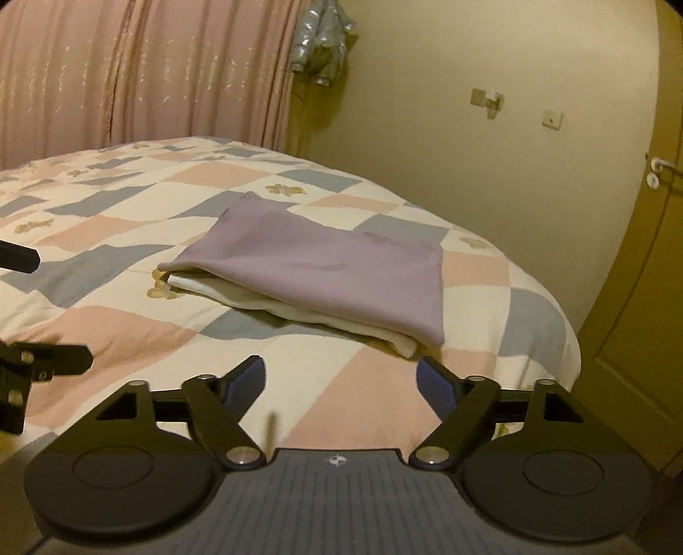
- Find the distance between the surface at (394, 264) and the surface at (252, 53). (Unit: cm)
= 206.0
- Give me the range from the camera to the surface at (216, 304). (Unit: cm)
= 27.2
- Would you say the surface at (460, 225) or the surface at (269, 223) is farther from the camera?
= surface at (460, 225)
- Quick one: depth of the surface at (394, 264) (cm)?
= 34.6
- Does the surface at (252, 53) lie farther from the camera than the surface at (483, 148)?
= Yes.
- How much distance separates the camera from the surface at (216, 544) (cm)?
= 3.3
